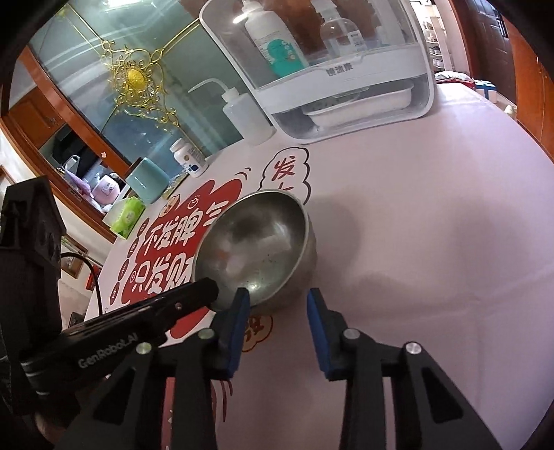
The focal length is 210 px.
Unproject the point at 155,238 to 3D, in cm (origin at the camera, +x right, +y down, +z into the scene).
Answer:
(-26.9, 0.0, 41.1)

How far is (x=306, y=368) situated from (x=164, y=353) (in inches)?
4.35

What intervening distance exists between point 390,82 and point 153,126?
0.630 meters

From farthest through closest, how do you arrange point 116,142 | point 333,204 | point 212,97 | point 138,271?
point 116,142 > point 212,97 > point 138,271 > point 333,204

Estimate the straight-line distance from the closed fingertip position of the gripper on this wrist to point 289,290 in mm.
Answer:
8

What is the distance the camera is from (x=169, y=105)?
435mm

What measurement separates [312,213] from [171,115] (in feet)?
1.697

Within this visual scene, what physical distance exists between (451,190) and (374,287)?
12.6cm

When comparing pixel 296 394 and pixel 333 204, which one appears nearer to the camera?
pixel 296 394

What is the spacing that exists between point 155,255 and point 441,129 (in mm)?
521

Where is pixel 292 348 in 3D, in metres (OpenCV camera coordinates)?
(0.012, 0.088, 0.153)

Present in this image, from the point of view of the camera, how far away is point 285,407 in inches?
4.92

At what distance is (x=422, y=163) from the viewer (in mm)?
182

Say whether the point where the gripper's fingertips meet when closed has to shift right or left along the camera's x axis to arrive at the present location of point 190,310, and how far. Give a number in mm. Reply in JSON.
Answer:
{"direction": "left", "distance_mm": 60}

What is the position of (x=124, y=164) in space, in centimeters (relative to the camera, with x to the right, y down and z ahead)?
(-58.0, -27.9, 60.6)

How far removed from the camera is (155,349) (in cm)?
6.7

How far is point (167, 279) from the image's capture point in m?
0.297

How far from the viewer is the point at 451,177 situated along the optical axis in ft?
0.510

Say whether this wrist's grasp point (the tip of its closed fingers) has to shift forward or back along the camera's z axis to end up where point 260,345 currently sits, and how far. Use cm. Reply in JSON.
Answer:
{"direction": "forward", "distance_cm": 3.8}

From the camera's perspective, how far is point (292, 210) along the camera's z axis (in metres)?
0.178

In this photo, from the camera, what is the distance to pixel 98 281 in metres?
0.544

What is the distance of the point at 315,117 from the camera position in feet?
0.851

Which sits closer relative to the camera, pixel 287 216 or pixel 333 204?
pixel 287 216

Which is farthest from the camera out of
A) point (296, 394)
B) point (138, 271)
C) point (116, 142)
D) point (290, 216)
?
point (116, 142)

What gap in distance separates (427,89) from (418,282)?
0.258 m

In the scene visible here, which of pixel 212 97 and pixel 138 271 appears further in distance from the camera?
pixel 212 97

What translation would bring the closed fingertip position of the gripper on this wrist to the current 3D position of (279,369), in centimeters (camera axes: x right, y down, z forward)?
(0.0, 6.9, 1.8)
